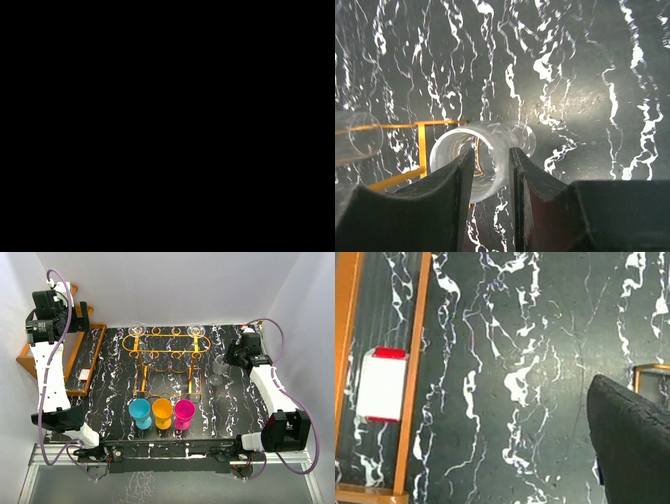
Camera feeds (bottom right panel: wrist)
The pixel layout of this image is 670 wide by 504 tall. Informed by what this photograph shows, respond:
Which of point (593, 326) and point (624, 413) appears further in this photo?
point (593, 326)

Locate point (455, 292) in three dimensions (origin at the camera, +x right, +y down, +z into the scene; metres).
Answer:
(-0.055, -0.099, 0.529)

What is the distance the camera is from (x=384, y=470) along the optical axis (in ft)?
1.692

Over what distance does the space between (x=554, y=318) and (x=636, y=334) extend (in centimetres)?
9.3

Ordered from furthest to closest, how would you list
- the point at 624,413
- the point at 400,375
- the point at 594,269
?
the point at 594,269 > the point at 400,375 > the point at 624,413

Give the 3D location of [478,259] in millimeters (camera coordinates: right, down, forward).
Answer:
(-28, -138, 533)

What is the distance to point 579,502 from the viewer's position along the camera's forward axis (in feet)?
1.728

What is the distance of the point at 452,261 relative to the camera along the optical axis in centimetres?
53.1

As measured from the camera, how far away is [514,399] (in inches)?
20.79

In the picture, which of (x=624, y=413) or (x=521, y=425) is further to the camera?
(x=521, y=425)

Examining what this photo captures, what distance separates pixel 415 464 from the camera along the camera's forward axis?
0.520 m

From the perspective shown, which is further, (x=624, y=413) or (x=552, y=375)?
(x=552, y=375)

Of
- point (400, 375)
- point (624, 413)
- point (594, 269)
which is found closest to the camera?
point (624, 413)

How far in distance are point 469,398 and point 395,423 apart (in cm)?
8.7

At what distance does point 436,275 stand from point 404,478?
229 mm

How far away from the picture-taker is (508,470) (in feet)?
1.721

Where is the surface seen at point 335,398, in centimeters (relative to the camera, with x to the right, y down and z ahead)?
(-13.2, 1.6, 36.1)

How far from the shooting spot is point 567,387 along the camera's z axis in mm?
531

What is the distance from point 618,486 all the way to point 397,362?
406 millimetres

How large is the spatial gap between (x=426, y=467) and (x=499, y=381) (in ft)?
0.410

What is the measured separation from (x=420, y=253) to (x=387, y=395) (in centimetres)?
16.9

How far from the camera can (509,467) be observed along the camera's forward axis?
0.525m

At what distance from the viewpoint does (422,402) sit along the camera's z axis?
52.3 centimetres
